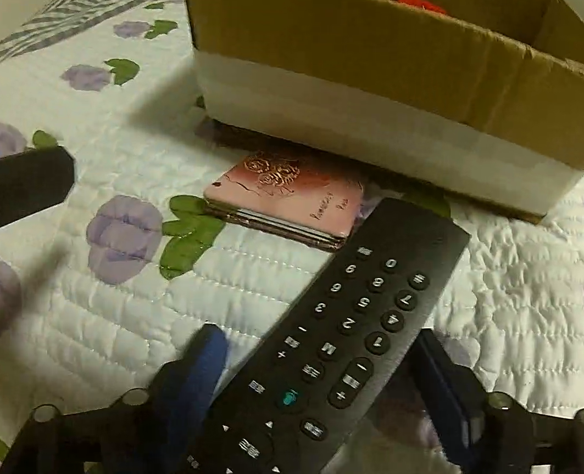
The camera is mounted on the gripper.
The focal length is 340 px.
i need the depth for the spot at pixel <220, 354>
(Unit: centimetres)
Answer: 11.0 cm
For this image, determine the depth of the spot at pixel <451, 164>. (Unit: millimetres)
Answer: 149 mm
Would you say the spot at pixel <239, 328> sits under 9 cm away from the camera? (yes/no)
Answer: no
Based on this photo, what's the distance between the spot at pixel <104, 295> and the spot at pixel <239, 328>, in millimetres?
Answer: 64 mm
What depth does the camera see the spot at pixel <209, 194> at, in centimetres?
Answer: 15.0 cm
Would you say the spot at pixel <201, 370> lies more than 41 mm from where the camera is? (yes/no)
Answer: yes
